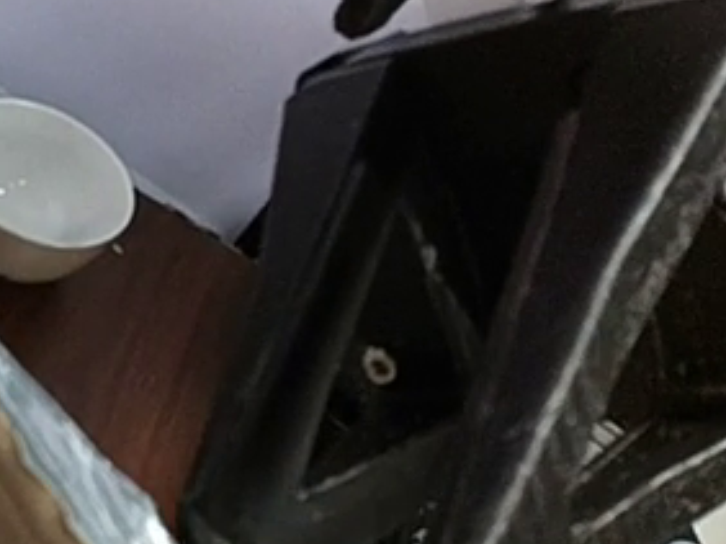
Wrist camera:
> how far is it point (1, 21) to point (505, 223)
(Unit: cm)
57.5cm
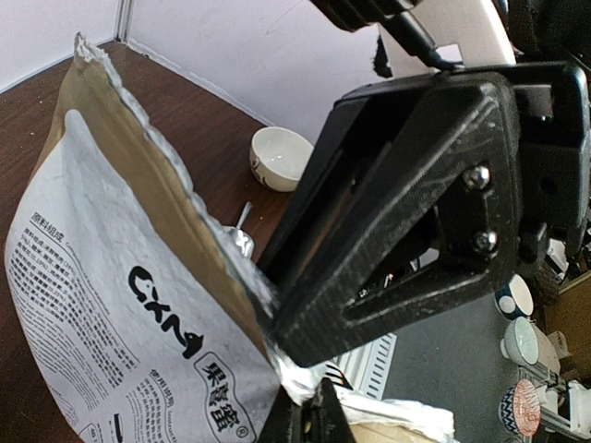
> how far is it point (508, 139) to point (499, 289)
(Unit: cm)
4.8cm
